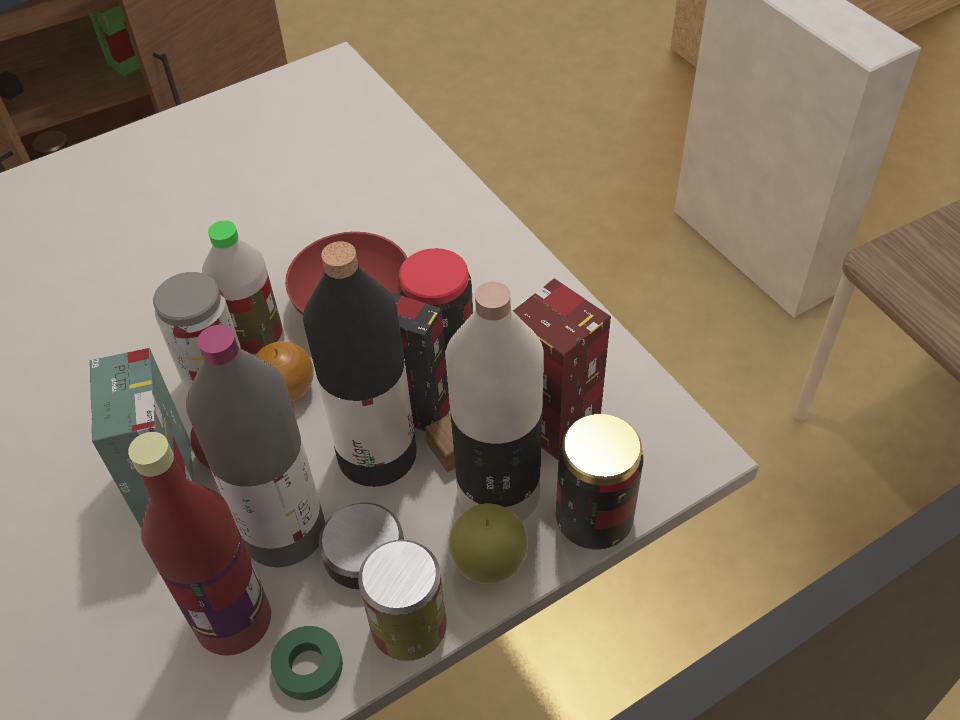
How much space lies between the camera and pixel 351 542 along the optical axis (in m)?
1.039

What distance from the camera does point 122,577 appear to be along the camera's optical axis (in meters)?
1.061

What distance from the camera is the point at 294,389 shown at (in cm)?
115.8

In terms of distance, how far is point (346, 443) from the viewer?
41.93 inches

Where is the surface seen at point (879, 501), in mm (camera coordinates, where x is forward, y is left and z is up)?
(2048, -788, -279)

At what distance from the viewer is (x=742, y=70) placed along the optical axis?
212.6 centimetres

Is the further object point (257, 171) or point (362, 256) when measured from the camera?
point (257, 171)

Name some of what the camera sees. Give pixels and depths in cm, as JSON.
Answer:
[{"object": "box", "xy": [132, 413], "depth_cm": 98.7}, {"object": "bottle", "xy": [360, 370], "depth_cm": 96.5}]

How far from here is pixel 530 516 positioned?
1091 mm

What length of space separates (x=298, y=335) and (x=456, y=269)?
0.224 metres

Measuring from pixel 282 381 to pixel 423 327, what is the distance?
17.5 cm

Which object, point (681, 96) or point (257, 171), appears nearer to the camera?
point (257, 171)

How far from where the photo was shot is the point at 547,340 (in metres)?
1.004

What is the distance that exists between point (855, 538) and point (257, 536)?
1.371 meters

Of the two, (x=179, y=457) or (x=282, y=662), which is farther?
(x=179, y=457)

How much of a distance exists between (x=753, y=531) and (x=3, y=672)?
1417 millimetres

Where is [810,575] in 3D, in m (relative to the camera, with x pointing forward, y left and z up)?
(1.952, -0.621, -0.405)

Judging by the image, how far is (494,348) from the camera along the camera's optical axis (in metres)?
0.887
